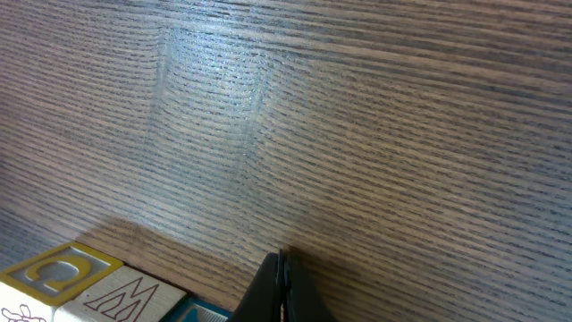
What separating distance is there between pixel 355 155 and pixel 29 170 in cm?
13.7

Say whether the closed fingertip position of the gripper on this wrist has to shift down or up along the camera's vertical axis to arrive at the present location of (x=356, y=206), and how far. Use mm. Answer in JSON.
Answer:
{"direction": "up", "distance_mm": 21}

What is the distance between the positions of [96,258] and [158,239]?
0.097 ft

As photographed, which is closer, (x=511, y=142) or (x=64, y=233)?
(x=511, y=142)

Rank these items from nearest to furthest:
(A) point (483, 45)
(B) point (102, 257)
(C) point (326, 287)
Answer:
(A) point (483, 45) → (C) point (326, 287) → (B) point (102, 257)

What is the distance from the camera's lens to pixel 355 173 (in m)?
0.087

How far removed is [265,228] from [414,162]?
51mm

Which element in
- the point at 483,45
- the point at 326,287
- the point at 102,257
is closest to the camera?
the point at 483,45

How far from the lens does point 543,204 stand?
7.5cm

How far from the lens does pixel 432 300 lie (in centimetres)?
8.6

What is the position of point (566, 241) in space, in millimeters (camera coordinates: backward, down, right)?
(-75, 21, 73)

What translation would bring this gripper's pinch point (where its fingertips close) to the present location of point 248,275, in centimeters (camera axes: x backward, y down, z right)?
(-0.8, 0.6, -1.2)

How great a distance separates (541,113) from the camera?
0.237ft

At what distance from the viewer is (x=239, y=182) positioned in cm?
9.8

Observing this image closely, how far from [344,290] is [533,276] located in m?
0.051

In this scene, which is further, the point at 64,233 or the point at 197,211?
the point at 64,233

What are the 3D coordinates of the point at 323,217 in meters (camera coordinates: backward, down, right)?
(-0.092, 0.018, 0.013)

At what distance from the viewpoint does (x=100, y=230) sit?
11.9 centimetres

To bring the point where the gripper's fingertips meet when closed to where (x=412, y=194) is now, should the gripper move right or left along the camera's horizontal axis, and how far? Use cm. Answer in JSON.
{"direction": "right", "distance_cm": 3.8}

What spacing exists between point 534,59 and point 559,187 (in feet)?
0.108

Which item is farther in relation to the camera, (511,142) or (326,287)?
(326,287)

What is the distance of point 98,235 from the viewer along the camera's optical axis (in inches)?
4.70

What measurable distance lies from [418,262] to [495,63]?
0.058 metres

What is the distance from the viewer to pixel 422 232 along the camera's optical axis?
3.31 inches

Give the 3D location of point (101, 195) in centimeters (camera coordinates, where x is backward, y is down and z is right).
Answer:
(-11.5, 1.4, -7.3)

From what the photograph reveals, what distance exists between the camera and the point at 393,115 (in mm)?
82

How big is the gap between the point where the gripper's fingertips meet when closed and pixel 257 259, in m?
0.010
